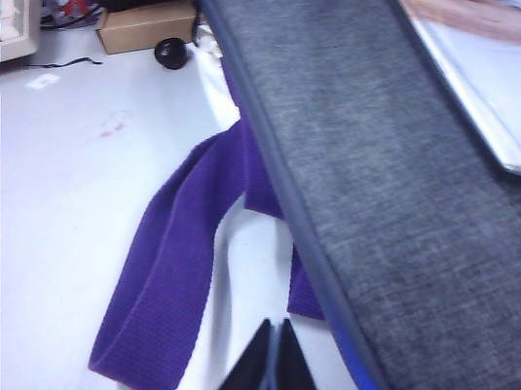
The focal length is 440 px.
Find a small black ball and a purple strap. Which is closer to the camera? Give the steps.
Small black ball: at (172, 53), depth: about 41.2 cm
Purple strap: at (170, 264), depth: about 19.7 cm
Comparison: 19.7 < 41.2
Closer: purple strap
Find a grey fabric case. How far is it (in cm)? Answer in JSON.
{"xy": [390, 167], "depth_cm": 18.2}
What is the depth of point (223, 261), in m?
0.249
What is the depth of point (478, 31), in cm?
25.0
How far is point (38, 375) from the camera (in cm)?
20.8
